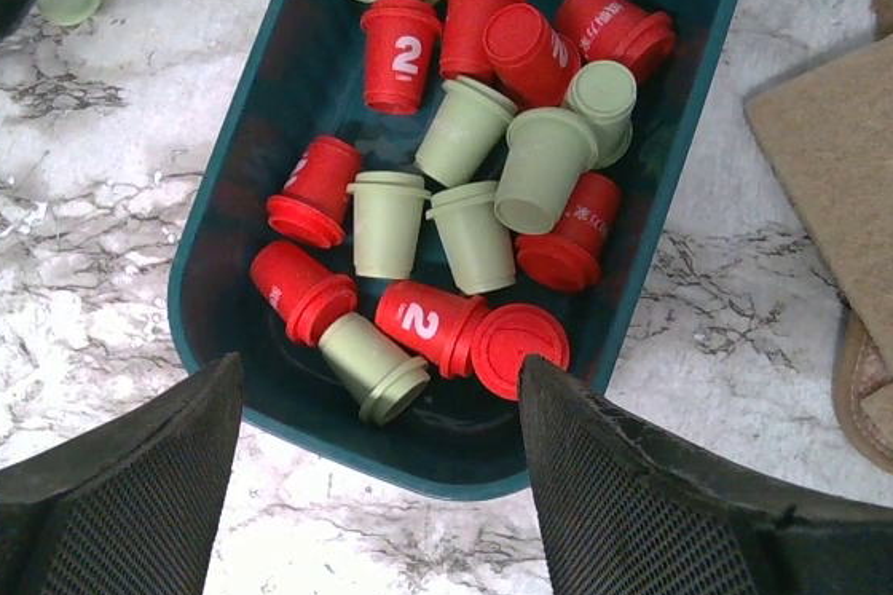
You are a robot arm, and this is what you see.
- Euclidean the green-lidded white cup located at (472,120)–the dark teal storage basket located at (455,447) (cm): 14
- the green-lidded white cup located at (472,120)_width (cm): 3
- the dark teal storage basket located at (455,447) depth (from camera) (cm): 26
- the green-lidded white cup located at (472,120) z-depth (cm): 26
